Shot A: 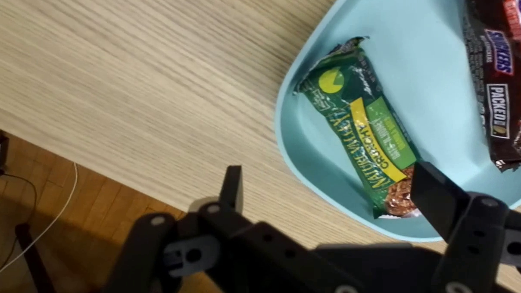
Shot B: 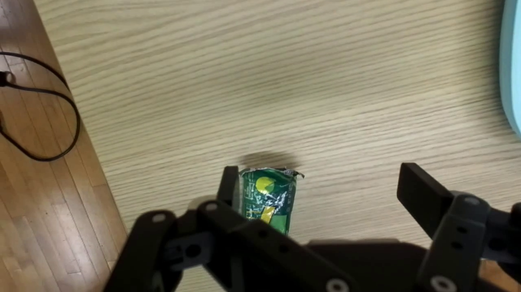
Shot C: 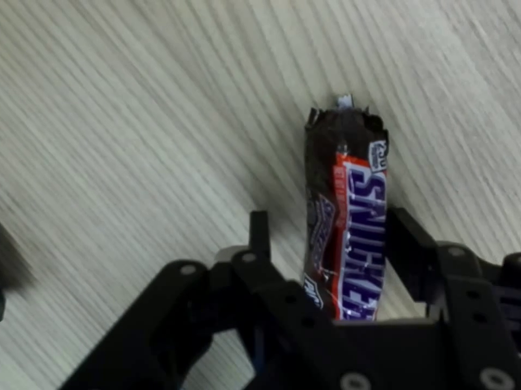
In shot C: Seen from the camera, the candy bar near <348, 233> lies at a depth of 141 mm.
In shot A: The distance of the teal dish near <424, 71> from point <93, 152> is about 241 mm.
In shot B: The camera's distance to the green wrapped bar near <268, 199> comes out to 220 mm.
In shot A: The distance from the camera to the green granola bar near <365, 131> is 208 mm.
